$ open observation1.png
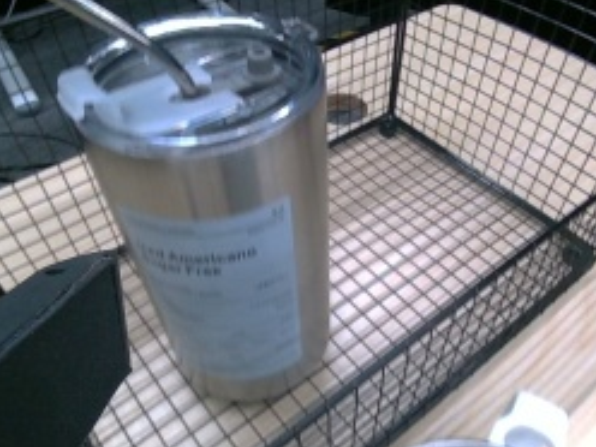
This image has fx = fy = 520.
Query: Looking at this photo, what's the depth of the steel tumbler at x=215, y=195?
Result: 163 mm
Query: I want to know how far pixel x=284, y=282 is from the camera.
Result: 206 mm
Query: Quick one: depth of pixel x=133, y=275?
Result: 344 mm
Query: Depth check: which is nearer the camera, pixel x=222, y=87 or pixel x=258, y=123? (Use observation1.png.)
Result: pixel x=258, y=123
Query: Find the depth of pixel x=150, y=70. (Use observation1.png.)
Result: 192 mm
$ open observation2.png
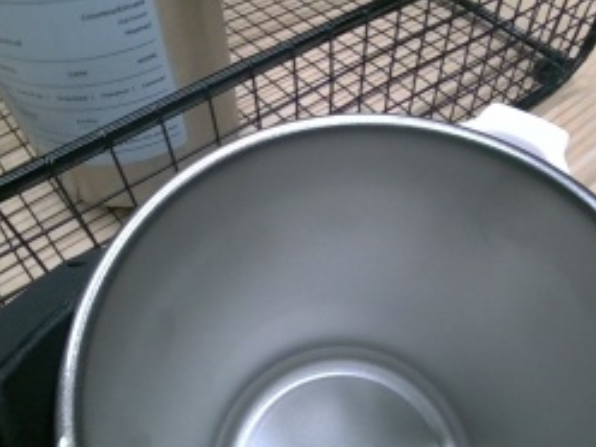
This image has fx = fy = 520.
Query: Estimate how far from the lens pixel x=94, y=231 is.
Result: 224 mm
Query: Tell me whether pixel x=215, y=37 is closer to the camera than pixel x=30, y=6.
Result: nope
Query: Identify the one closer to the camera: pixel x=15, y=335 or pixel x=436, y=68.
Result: pixel x=15, y=335
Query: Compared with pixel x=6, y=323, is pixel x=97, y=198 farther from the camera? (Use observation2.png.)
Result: yep
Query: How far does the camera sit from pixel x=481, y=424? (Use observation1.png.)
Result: 268 mm
